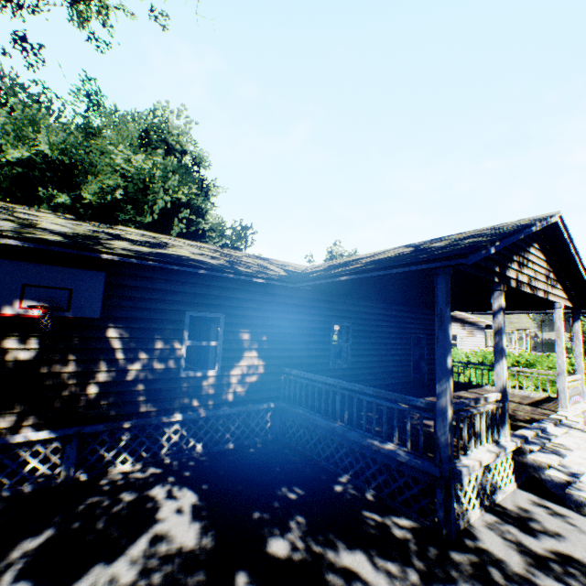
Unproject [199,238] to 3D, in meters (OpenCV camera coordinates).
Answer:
(-10.18, -5.91, 31.80)

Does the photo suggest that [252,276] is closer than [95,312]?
No

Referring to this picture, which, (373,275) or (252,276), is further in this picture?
(252,276)

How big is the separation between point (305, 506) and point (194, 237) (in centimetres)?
2875

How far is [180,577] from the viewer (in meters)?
3.79

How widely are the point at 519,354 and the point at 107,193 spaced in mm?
32655

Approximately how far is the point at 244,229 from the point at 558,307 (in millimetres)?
32478

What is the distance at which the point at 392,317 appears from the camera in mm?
12398

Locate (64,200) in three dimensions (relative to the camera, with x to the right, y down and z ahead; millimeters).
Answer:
(-16544, -6664, 21219)

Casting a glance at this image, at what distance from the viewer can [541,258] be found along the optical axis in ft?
28.4

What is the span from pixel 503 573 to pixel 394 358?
27.4 ft

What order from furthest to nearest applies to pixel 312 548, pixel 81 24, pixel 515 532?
pixel 81 24, pixel 515 532, pixel 312 548

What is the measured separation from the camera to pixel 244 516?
5047 millimetres

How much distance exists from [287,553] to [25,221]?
26.9 feet

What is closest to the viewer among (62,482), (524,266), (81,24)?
(62,482)

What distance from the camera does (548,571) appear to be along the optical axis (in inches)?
164

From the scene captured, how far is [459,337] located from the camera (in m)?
27.8

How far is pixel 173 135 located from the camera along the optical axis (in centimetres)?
3316

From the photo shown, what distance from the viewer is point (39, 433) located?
18.0 ft

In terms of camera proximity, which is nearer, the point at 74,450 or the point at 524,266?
the point at 74,450

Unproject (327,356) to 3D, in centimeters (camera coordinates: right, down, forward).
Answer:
(118, 219, 1006)

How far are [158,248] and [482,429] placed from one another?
836 centimetres

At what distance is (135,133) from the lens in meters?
29.6
